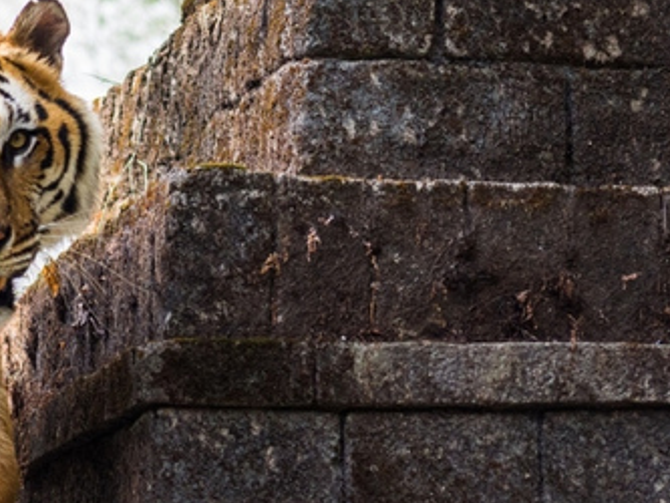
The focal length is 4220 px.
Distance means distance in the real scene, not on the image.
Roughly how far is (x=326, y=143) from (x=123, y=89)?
3.07 metres

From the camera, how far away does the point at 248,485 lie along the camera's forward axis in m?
9.31

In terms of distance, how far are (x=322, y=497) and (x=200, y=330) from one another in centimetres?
48

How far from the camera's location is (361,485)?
30.8 feet

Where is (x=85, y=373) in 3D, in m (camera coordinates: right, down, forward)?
(-0.64, 0.31, 10.87)

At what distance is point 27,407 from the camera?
11756 mm

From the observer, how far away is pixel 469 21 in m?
10.3

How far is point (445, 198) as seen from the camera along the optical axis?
9.75 meters

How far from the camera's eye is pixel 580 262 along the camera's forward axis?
9.80m

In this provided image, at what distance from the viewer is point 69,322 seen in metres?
11.3

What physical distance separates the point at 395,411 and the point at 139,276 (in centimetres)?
84

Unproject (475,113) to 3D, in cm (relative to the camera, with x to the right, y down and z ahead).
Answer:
(34, -33, 1019)

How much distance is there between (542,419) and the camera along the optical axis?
9527 millimetres

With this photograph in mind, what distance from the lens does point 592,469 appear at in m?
9.54

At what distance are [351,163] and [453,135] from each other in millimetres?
288

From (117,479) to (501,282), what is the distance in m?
1.02

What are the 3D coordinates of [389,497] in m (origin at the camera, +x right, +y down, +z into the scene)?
(0.12, 0.55, 9.39)

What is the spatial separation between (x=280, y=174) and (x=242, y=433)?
0.72m
